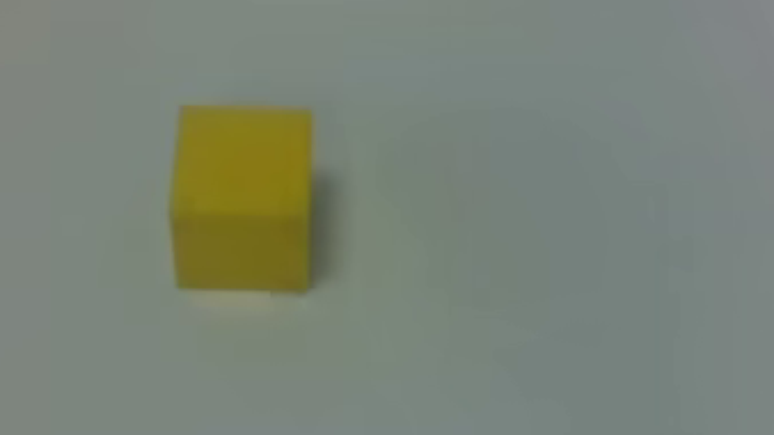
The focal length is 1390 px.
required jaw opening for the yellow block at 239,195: 4 cm
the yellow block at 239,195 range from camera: 39 cm
